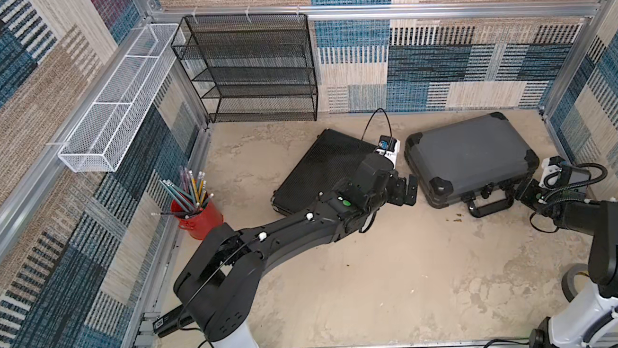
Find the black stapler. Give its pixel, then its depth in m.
(184, 315), 0.797 m
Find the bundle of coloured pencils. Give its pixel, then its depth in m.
(196, 197), 0.902 m
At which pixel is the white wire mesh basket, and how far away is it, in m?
(103, 137), 0.721 m
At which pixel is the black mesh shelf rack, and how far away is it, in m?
(240, 67), 1.113 m
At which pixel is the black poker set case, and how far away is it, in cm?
(313, 173), 102.5 cm
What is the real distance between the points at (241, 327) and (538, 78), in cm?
110.7
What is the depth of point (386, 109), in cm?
126.5
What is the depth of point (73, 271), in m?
0.706
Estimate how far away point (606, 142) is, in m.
0.976
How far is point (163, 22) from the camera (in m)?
0.952
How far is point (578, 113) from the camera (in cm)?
109.8
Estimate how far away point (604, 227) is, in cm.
52.8
